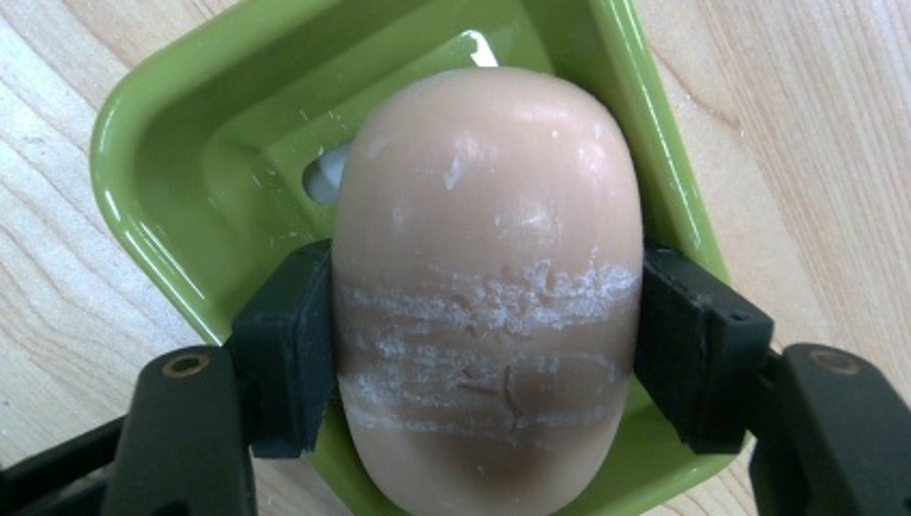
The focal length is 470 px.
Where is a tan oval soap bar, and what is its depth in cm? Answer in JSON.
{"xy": [488, 244], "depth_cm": 6.7}
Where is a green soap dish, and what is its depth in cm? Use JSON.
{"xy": [261, 91], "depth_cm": 9.3}
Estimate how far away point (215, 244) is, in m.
0.098
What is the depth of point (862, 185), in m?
0.131
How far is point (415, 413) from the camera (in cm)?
7.5
